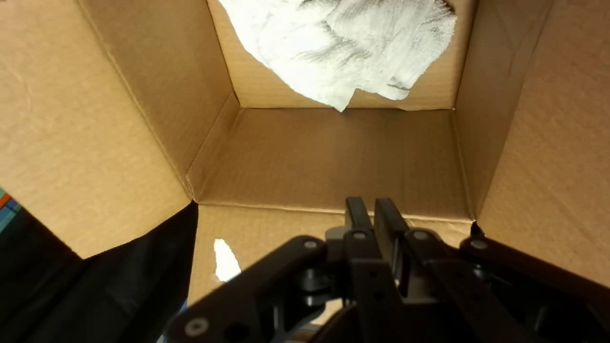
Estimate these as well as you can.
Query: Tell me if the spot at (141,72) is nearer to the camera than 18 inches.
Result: Yes.
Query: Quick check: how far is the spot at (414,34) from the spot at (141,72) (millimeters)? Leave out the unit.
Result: 248
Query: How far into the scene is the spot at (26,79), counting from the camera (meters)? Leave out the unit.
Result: 0.220
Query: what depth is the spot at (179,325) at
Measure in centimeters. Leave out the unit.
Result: 8.5
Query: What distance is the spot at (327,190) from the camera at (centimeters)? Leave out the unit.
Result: 35.9
